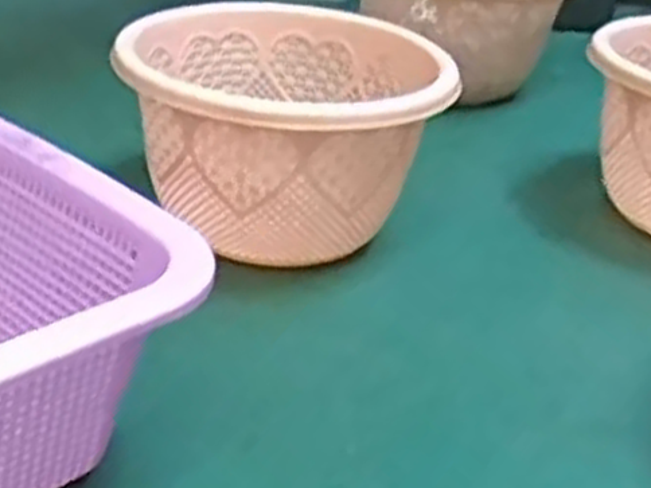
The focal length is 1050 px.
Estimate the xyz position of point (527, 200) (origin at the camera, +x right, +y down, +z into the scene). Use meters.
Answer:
(0.103, -0.022, 0.544)

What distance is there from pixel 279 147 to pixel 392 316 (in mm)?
89

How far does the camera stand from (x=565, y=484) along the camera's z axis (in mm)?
354

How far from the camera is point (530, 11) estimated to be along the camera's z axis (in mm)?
632

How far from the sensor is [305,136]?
41.0cm

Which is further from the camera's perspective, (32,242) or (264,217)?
(264,217)

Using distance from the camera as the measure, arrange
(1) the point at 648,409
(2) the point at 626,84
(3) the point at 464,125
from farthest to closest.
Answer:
(3) the point at 464,125 > (2) the point at 626,84 > (1) the point at 648,409

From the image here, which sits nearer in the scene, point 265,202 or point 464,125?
point 265,202

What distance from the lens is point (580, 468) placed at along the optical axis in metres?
0.36

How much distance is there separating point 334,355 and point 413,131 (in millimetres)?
100

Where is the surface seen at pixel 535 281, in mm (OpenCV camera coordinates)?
(94, 17, 480)

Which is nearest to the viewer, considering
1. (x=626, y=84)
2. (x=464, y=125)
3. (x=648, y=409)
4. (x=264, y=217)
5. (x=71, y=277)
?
(x=71, y=277)

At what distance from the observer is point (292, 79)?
0.53 meters

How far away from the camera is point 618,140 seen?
1.688 feet

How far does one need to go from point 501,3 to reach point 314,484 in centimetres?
36.8

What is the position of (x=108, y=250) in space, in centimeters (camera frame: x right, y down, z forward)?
(-6.9, 0.2, 32.9)

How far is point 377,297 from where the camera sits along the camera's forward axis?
1.493ft

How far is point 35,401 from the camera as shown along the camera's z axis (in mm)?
301

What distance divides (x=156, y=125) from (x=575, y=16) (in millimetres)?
515

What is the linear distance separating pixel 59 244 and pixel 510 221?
0.840 feet

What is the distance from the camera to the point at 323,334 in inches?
16.73

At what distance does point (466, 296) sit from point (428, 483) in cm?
13.2

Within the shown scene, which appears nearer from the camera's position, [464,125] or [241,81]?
[241,81]
